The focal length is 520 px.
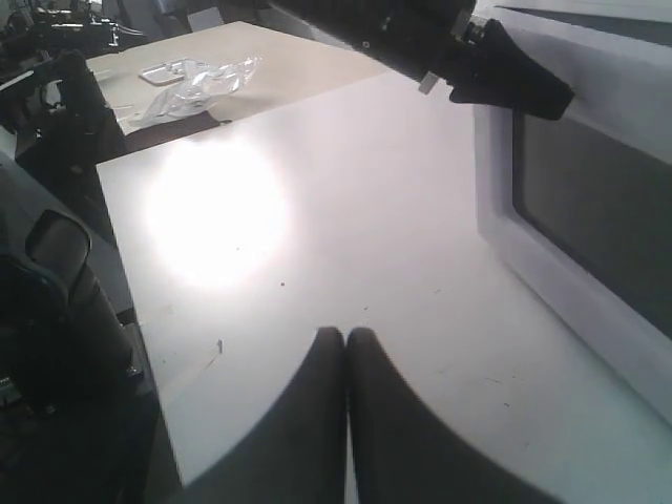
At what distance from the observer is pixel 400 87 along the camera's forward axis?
1146 mm

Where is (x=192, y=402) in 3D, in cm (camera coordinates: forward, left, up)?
(46.1, 12.6, -15.3)

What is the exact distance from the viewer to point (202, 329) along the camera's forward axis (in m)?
0.545

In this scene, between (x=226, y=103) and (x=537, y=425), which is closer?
(x=537, y=425)

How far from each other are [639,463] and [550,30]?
31.0 cm

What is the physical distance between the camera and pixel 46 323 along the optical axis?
1.350 ft

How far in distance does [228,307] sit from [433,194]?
0.318 metres

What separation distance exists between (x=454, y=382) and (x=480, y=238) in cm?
21.8

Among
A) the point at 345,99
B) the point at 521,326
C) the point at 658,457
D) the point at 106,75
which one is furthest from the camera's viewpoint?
the point at 106,75

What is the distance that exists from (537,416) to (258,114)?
0.904 meters

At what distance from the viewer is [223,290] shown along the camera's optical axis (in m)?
0.600

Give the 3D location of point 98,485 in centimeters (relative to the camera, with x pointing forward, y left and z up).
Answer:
(39.5, 17.9, -19.4)

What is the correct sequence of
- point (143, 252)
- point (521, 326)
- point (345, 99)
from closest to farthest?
point (521, 326)
point (143, 252)
point (345, 99)

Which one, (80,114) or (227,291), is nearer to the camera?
(227,291)

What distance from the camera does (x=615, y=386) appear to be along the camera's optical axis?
1.338 ft

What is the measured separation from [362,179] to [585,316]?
0.415 metres

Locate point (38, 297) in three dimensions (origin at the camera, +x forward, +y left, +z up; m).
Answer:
(0.394, 0.224, -0.051)

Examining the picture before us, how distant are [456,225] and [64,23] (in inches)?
39.94

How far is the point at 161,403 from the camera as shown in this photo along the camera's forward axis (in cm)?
46.4

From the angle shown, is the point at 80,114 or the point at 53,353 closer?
the point at 53,353

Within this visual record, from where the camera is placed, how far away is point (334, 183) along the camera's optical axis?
793 millimetres

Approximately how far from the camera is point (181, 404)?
1.513 ft

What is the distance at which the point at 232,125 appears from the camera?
1.109m
